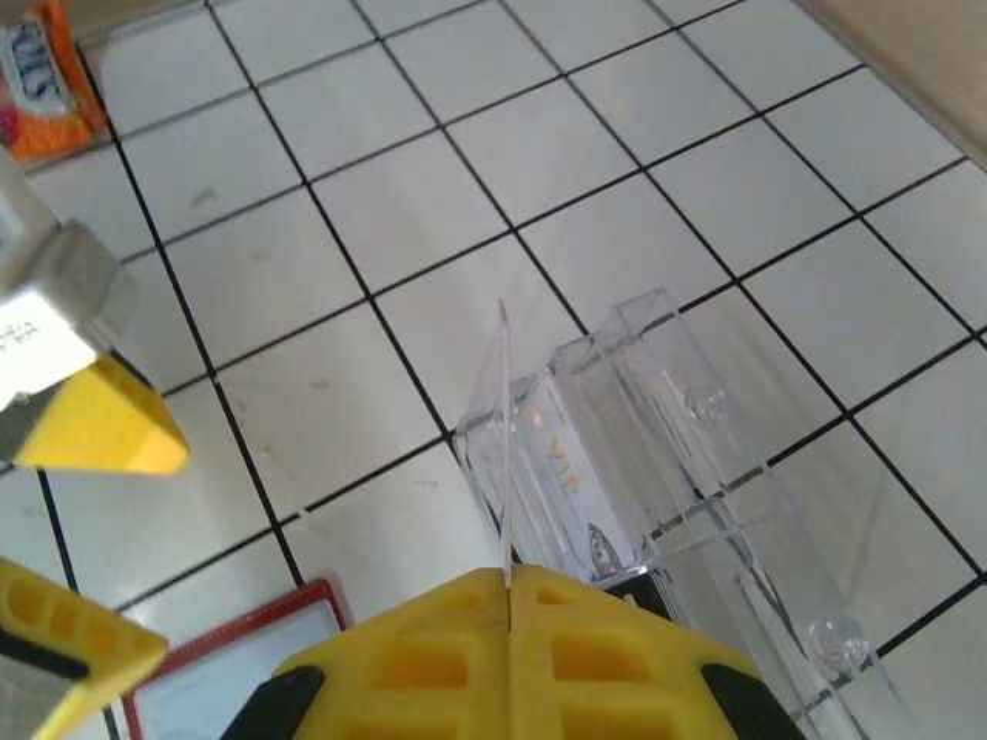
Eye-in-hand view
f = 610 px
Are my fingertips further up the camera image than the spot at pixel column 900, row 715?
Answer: yes
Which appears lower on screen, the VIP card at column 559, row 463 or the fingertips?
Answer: the fingertips
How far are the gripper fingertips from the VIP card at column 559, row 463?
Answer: about 0.184 m
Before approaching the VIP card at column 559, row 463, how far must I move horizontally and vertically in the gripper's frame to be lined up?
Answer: right 0.027 m and down 0.085 m
